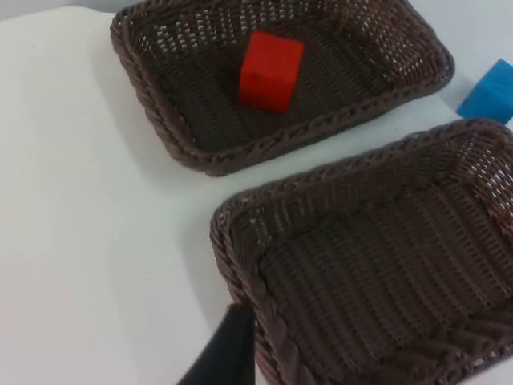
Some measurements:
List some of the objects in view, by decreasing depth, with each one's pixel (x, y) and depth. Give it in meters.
1. brown wicker basket: [363, 59], 0.534 m
2. blue cube: [492, 97], 0.492 m
3. red cube: [270, 69], 0.446 m
4. brown wicker basket: [392, 265], 0.431 m

